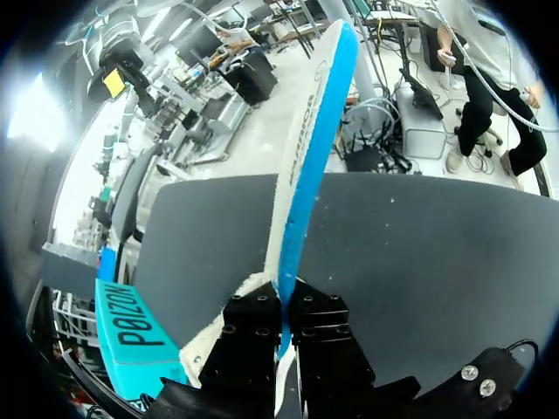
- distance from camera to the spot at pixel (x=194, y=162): 196.6 cm
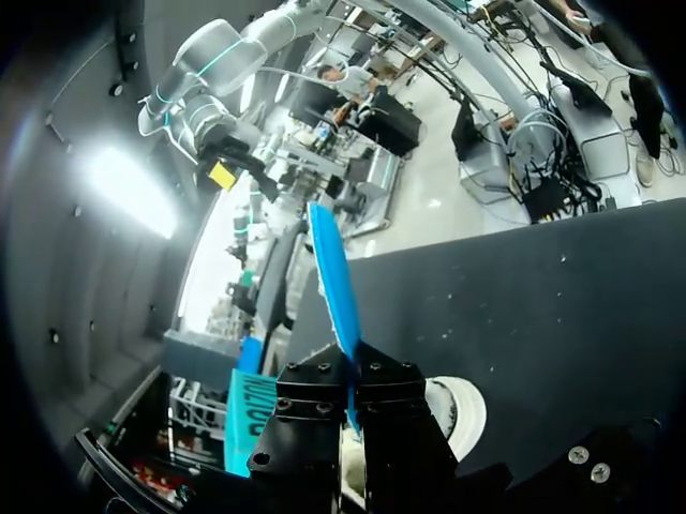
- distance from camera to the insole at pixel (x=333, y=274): 10.0 cm
